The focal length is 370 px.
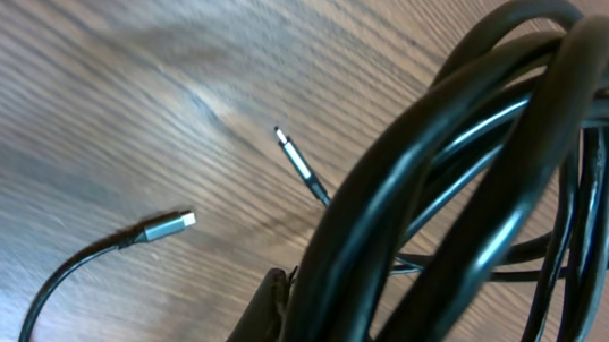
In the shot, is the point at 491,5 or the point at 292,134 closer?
the point at 292,134

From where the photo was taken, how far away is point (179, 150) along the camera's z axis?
20.6 cm

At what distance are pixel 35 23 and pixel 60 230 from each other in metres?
0.10

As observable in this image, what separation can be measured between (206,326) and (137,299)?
51 millimetres

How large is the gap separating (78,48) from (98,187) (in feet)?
0.23

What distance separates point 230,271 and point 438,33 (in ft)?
0.74

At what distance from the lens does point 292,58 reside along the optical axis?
8.77 inches

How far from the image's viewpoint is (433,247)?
1.081 ft

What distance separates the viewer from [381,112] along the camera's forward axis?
0.867 ft

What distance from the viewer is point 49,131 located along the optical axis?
17.6 centimetres

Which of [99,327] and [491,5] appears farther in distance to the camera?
[491,5]

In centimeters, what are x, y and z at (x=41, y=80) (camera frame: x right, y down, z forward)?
(-12.2, -4.2, 16.9)

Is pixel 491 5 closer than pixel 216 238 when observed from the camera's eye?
No

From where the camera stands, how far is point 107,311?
0.21 m

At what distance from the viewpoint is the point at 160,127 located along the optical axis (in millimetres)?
199

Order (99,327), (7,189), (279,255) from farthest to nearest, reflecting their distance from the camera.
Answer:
(279,255), (99,327), (7,189)

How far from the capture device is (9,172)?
0.569 feet

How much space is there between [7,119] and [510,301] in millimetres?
479

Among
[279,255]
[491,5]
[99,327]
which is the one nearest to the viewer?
[99,327]

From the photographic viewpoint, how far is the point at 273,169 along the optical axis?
23.6 centimetres

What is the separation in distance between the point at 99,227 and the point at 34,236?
2.9cm

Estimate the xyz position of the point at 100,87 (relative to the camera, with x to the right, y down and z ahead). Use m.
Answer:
(-0.101, -0.041, 0.181)

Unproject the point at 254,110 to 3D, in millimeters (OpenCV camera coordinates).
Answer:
(-30, -36, 220)
